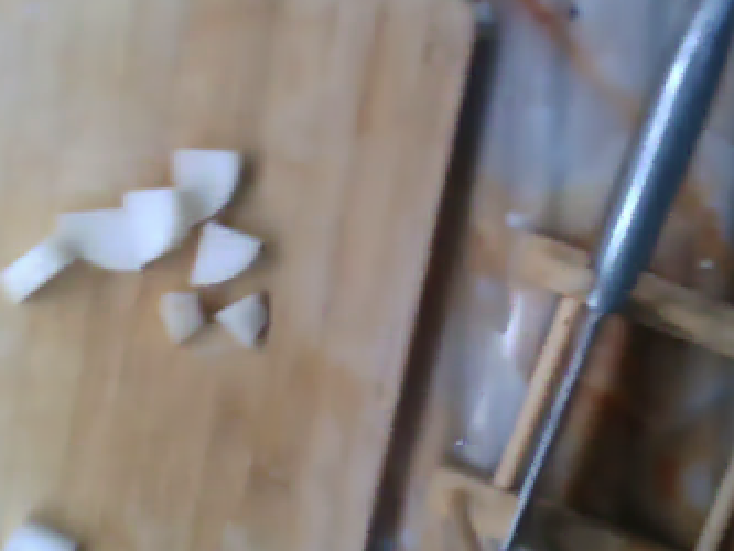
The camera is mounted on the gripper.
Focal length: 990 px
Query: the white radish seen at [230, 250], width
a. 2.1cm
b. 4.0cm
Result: a
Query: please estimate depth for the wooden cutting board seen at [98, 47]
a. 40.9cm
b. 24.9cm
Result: a
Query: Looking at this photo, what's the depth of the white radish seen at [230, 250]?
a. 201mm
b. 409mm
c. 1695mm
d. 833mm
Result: b
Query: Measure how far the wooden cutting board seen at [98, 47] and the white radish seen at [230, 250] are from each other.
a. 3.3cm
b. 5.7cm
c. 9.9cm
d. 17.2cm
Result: c
